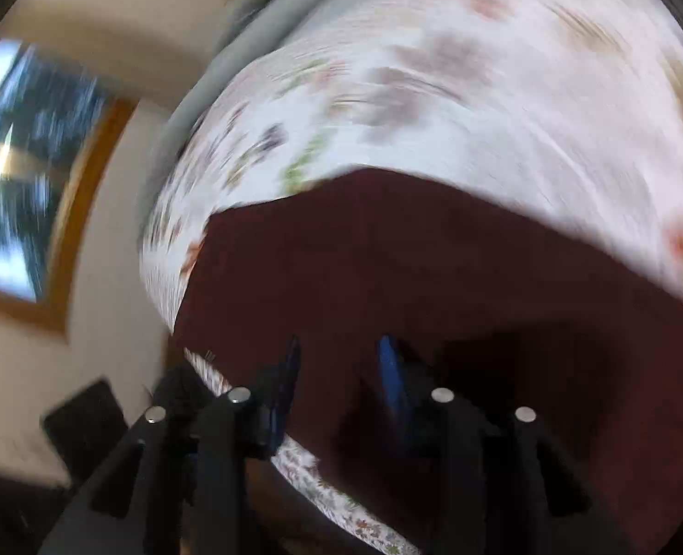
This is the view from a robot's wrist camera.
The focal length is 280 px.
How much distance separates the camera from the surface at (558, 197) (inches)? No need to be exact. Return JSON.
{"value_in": 5}

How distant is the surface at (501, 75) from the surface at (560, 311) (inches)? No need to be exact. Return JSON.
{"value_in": 8}

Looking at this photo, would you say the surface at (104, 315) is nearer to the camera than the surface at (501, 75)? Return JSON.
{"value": false}

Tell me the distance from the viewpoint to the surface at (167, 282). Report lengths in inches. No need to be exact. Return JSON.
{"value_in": 21}

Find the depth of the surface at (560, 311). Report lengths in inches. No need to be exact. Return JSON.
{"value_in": 5}

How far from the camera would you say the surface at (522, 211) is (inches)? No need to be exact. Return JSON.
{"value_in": 6}

